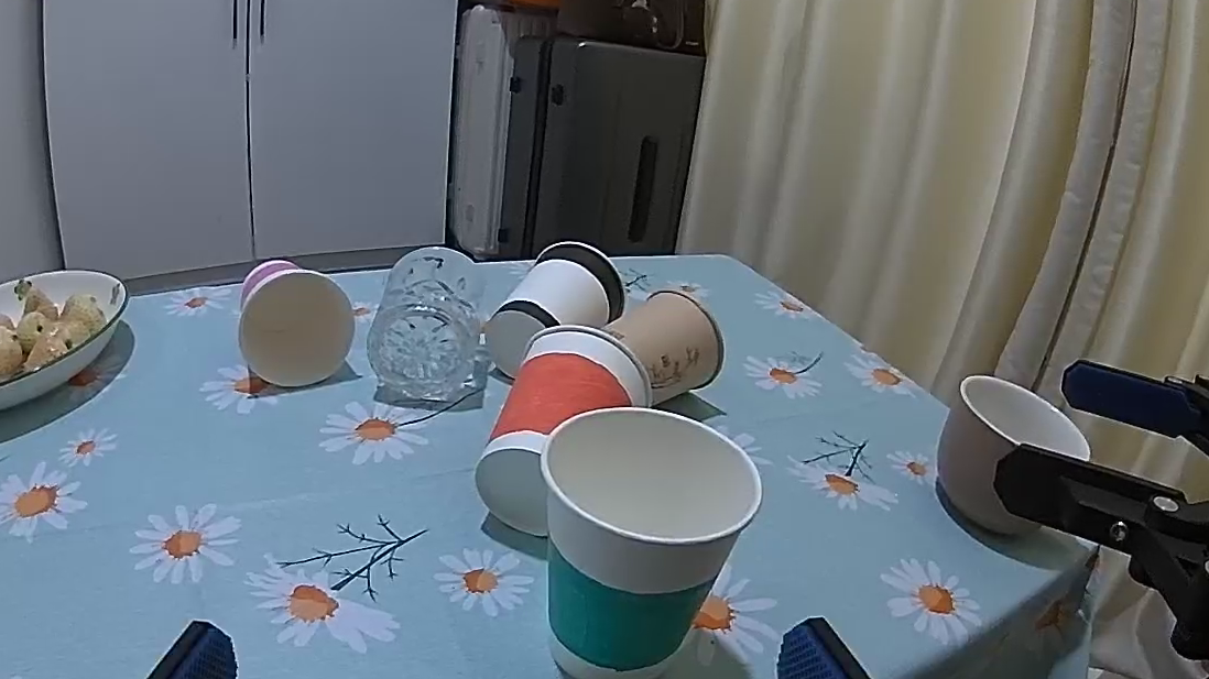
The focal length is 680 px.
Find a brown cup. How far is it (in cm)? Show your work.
Position in the image: (675, 337)
Opposite edges: (646, 302), (699, 386)
Size in pixels = √((699 - 646)² + (386 - 302)²) = 99 px
Physical size ≈ 6.3 cm
Depth = focal length · physical size / size in pixels = 680 · 6.3 / 99 = 43.3 cm
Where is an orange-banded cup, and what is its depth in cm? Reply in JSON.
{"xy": [577, 367], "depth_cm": 33.3}
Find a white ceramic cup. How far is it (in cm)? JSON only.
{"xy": [969, 461], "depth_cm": 33.7}
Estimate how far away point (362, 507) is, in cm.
33.4
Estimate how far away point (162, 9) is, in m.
1.16
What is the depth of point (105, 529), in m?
0.30
